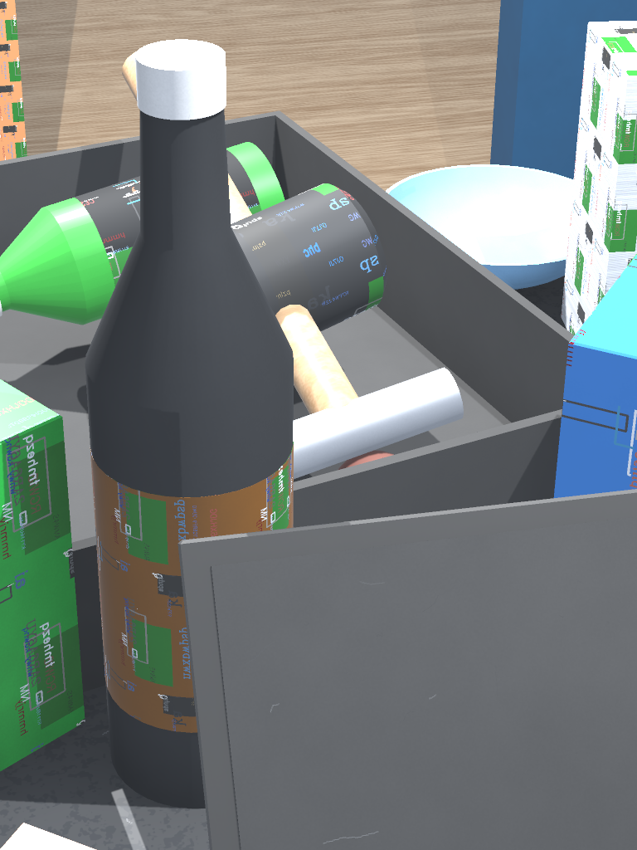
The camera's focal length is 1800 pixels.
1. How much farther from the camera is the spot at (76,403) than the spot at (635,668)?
38.9 cm.
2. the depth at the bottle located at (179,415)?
62.6 cm.
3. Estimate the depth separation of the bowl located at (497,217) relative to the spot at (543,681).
58.9 cm.
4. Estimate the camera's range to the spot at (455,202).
118.1 cm.
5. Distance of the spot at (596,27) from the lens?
97.8 cm.
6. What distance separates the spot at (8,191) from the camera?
109.3 cm.
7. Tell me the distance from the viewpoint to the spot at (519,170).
118.3 cm.
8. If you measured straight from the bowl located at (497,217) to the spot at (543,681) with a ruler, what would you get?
63.0 cm.
